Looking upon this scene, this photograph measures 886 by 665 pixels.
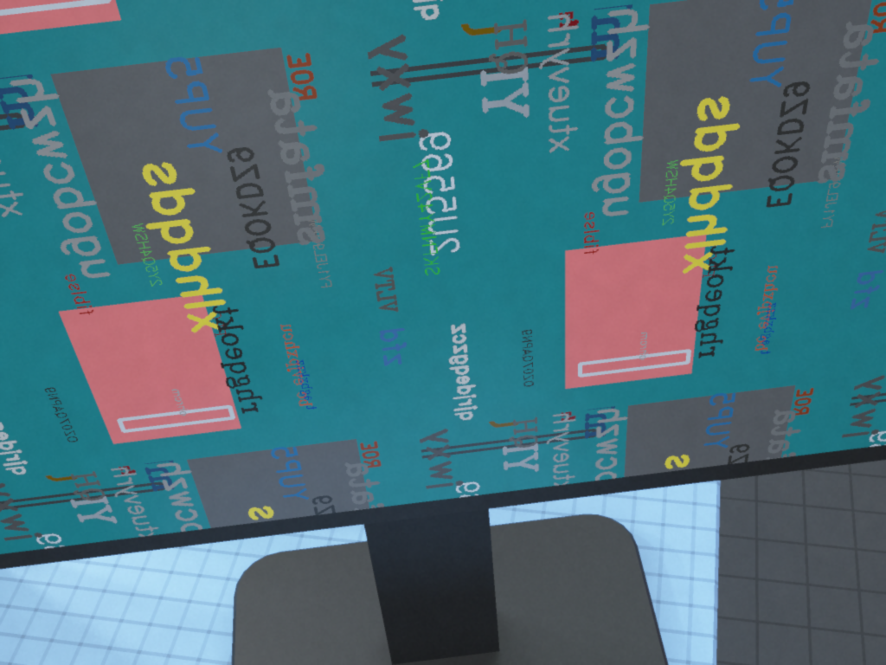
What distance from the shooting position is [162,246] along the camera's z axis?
1.265 ft

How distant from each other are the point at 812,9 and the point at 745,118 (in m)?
0.040

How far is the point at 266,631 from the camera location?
2.026 feet

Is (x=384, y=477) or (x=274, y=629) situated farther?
(x=274, y=629)

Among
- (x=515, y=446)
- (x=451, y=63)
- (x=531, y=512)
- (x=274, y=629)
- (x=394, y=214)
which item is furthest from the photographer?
(x=531, y=512)

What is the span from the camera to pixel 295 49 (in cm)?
34.1

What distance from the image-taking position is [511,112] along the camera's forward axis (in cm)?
36.3

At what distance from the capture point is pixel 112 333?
410mm

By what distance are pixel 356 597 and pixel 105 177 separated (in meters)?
0.330

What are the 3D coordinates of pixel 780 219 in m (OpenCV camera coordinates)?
(0.115, -0.039, 0.403)

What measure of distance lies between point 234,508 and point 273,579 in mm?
169

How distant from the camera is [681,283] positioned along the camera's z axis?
420 mm

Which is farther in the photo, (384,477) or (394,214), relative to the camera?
(384,477)

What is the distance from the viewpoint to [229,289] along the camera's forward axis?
0.401m

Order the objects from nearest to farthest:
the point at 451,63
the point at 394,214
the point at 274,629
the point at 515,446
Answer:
the point at 451,63 < the point at 394,214 < the point at 515,446 < the point at 274,629

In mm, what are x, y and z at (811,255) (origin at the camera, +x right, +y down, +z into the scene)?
(130, -27, 416)

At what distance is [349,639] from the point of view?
611 mm

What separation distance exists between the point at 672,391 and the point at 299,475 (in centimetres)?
15.1

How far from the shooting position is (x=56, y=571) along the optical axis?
2.188ft

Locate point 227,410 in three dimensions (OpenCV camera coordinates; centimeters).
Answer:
(-8.1, 2.9, 44.3)

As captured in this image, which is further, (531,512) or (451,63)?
(531,512)

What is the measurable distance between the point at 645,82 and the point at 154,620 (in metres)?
0.423

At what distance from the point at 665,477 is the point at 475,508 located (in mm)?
81
